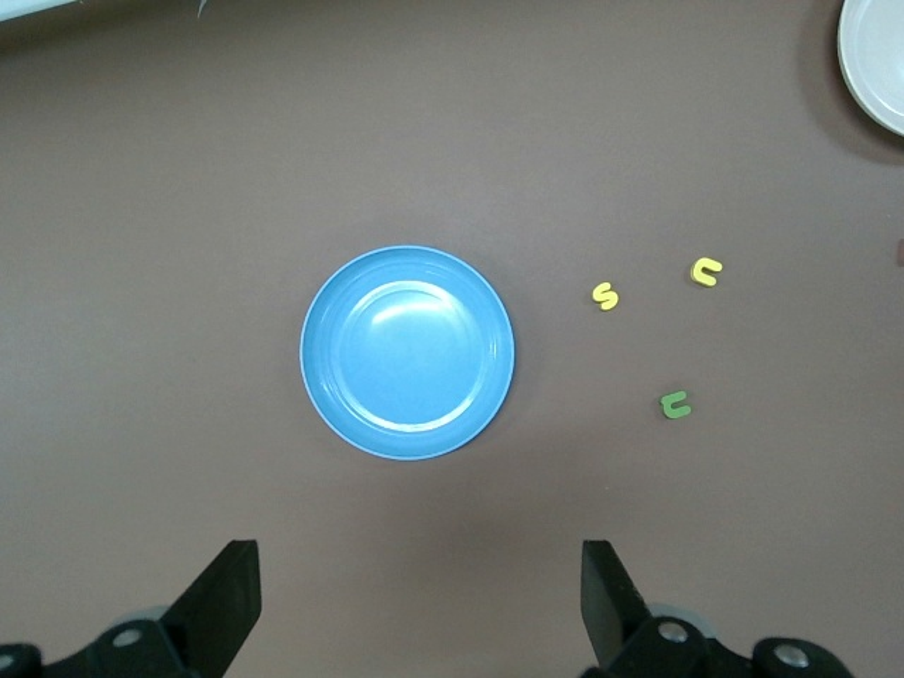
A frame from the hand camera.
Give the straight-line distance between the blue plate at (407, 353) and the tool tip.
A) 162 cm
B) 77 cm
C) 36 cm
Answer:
C)
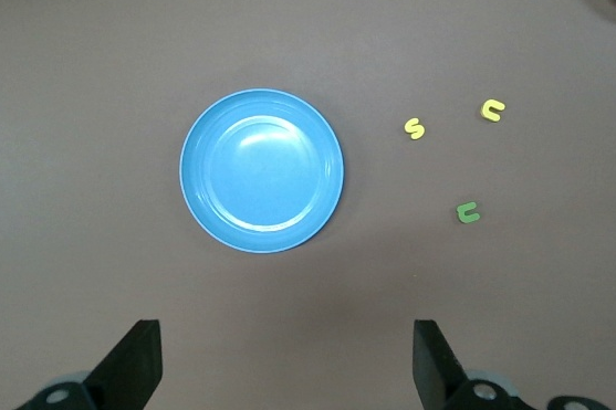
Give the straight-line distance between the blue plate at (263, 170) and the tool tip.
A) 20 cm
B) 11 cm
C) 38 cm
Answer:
C)
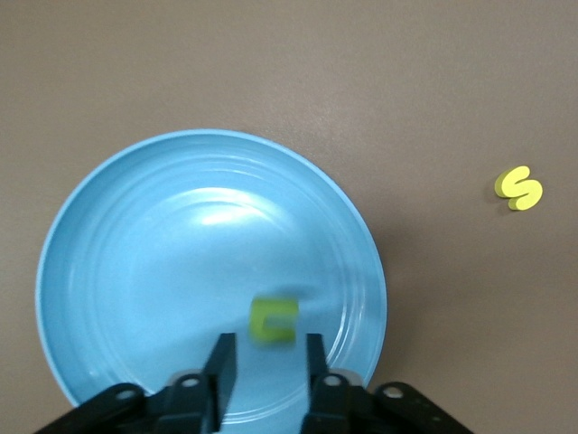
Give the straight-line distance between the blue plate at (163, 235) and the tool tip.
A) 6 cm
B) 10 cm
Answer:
B)
